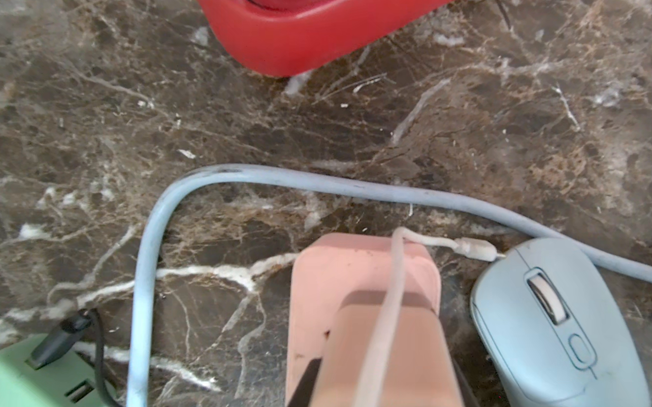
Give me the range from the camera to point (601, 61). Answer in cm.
14.9
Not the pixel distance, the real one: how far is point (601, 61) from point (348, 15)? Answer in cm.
13.8
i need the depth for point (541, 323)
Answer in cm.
12.4
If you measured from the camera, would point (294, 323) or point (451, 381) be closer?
point (451, 381)
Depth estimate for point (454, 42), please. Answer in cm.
15.3
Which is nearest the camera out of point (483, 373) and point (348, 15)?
point (348, 15)
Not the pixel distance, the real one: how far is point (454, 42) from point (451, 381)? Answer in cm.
14.7
